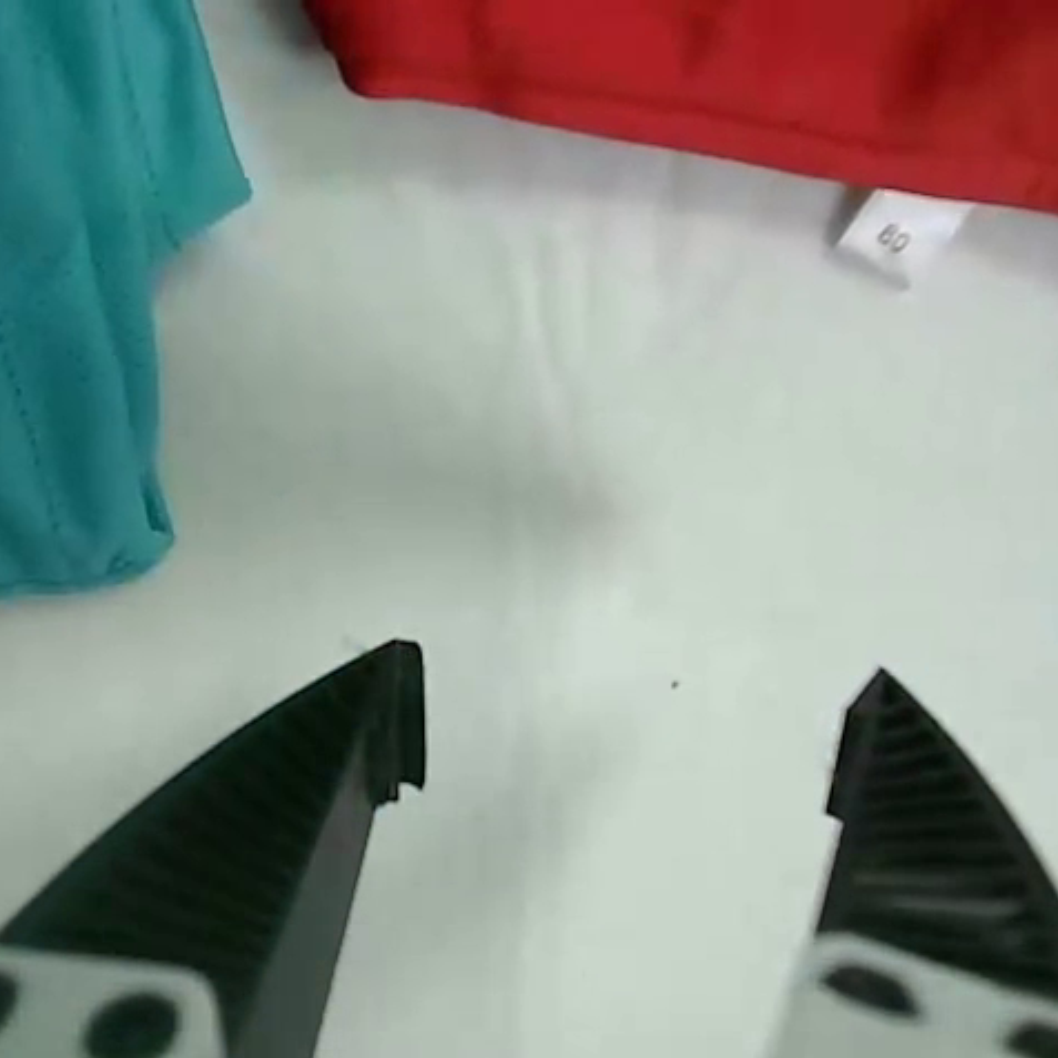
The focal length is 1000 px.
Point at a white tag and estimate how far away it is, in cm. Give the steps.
Location: (899, 232)
Edge pixels: (866, 202), (938, 250)
Size in pixels = sqrt((938 - 866)^2 + (250 - 202)^2) = 87 px
Real size: about 1.3 cm
Depth = focal length * real size / size in pixels = 1000 * 1.3 / 87 = 14.9 cm
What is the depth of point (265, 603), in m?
0.15
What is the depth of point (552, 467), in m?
0.15
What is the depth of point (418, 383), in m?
0.15
